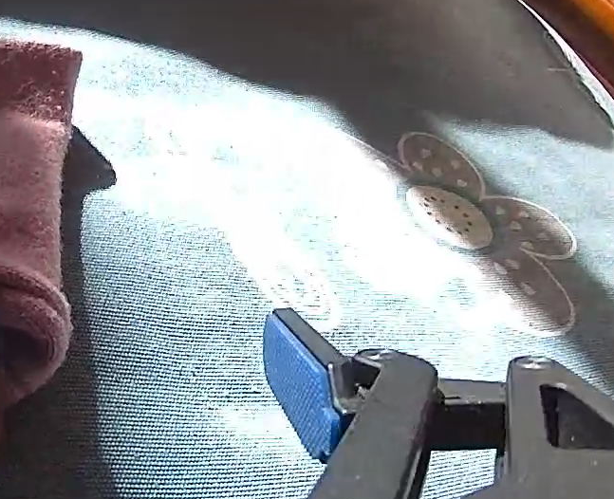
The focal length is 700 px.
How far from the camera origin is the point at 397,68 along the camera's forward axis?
447mm

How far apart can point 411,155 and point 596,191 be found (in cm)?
15.5

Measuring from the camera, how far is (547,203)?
0.40 metres

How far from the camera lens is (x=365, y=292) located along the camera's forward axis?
0.27m

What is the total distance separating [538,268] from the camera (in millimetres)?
341

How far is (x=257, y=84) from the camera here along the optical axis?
35.9cm

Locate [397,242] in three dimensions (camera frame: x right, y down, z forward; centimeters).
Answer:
(4.0, -0.3, 30.8)

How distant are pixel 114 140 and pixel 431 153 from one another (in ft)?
0.61

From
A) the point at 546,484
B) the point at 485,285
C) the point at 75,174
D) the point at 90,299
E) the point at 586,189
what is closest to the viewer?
the point at 546,484

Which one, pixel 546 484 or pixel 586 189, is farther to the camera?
pixel 586 189

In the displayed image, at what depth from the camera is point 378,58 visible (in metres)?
0.45

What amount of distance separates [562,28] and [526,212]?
39.3 cm

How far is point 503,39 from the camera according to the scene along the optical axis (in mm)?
589

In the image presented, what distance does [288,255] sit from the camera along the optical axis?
0.885ft

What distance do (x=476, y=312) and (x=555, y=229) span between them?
0.11 metres

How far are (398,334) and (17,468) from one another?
147 mm

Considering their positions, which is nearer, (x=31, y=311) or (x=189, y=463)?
(x=31, y=311)

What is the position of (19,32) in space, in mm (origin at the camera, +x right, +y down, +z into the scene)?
(-134, -102, 303)

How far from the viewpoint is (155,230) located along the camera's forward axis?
0.24 metres

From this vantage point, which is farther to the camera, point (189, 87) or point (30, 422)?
point (189, 87)

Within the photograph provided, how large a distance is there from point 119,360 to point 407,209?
17.2 cm

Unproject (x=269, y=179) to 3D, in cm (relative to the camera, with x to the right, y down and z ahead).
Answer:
(-1.6, -3.0, 30.0)

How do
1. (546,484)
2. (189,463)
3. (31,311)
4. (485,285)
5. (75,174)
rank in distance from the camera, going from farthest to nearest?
(485,285), (75,174), (189,463), (31,311), (546,484)
